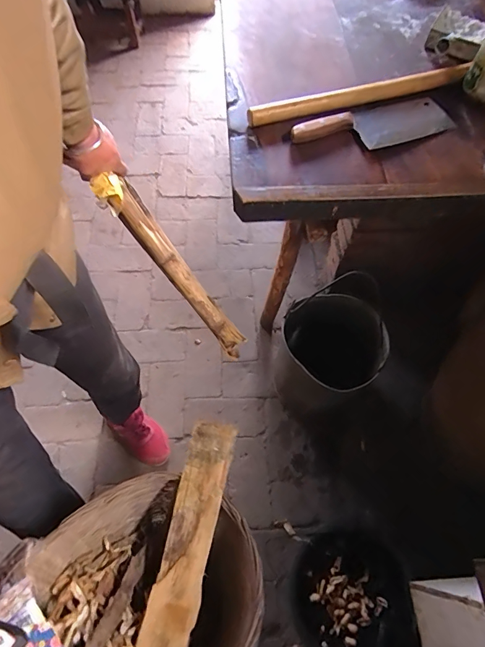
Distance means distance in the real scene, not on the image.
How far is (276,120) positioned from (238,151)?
3.42 inches

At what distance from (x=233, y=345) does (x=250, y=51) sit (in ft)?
1.986

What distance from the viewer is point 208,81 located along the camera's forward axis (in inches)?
80.91

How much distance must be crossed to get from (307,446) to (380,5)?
114.7cm

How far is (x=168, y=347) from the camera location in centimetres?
131.2

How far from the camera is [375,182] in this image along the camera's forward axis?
66.9 centimetres

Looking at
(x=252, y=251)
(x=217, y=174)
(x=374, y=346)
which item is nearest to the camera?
(x=374, y=346)

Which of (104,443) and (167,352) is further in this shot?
(167,352)

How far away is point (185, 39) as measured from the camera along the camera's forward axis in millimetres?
2221

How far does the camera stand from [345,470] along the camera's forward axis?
1.139m

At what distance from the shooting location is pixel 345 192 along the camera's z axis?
2.112 ft

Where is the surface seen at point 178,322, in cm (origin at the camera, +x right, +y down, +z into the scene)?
(-21.9, -0.3, 136.1)

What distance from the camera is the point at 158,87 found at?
2.051 meters

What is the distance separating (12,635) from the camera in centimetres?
39.5

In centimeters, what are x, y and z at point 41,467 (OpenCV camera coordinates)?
(-36.1, 25.9, 71.4)

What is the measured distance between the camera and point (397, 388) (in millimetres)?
1165

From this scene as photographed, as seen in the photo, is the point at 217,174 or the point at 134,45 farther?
the point at 134,45

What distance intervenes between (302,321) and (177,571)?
607mm

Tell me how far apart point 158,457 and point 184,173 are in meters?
1.185

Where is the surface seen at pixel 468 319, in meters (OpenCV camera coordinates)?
(0.696, -0.012, 1.222)

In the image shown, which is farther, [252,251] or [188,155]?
[188,155]

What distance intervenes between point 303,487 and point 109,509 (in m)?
0.576

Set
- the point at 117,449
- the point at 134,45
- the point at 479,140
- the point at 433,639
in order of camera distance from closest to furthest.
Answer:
the point at 433,639 → the point at 479,140 → the point at 117,449 → the point at 134,45
